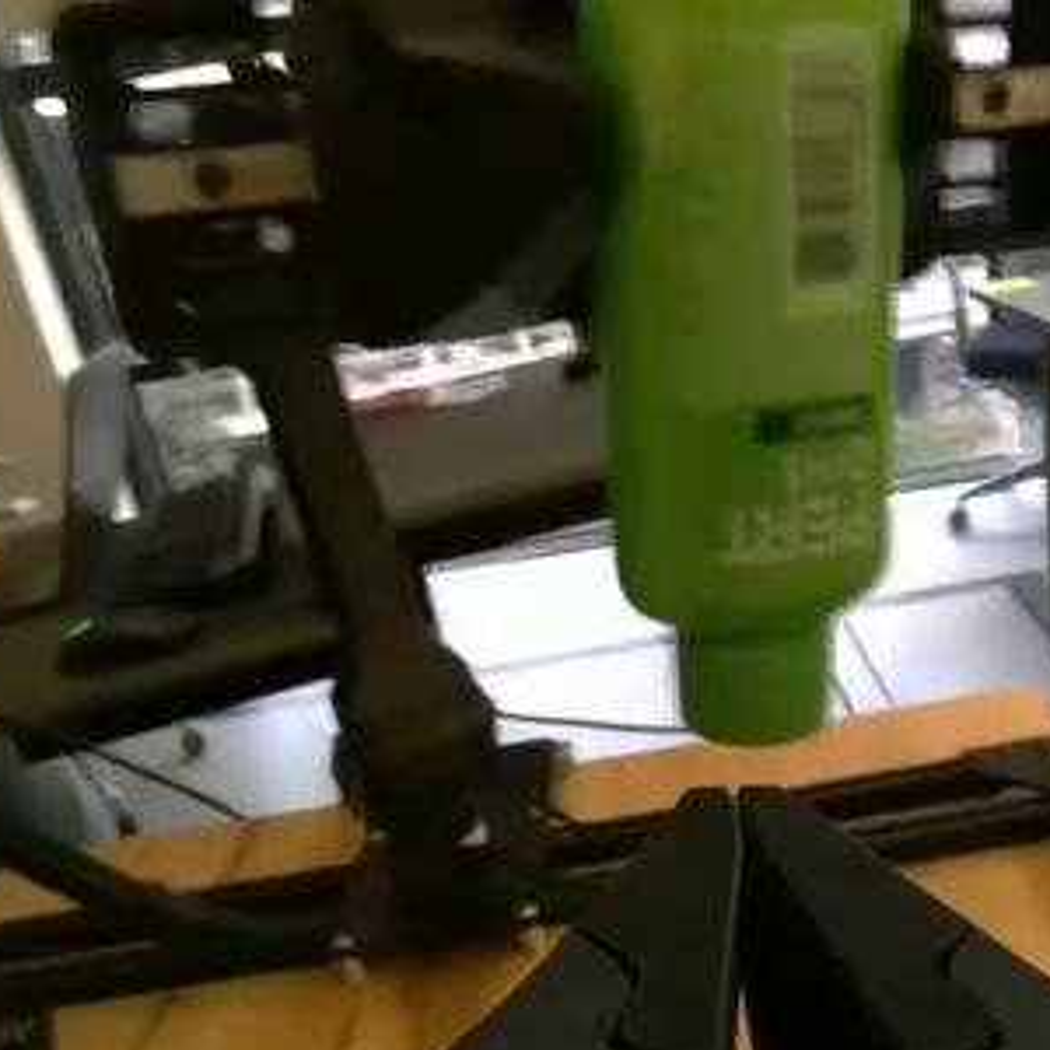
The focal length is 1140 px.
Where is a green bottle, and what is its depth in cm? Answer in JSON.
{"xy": [747, 85], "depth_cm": 12.5}
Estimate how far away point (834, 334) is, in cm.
13.9
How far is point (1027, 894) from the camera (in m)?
0.606
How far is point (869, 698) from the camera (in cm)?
257.0
